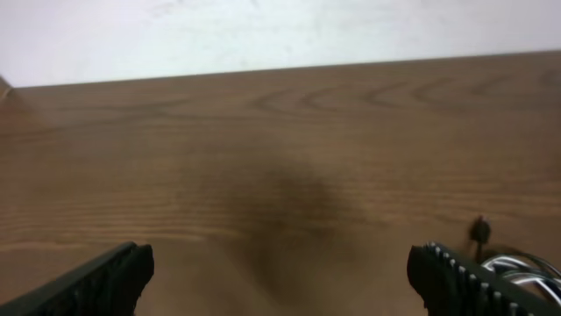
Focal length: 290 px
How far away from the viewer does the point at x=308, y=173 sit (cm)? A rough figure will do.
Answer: The depth is 42cm.
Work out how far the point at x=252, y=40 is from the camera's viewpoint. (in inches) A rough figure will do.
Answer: The point at x=252, y=40 sits about 21in away.
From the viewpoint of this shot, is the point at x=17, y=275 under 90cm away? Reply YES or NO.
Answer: YES
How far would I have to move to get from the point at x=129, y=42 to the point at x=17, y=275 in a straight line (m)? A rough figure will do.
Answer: They're about 0.40m apart.
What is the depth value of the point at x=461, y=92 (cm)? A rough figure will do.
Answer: 51cm.
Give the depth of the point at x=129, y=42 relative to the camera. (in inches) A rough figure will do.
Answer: 21in from the camera.
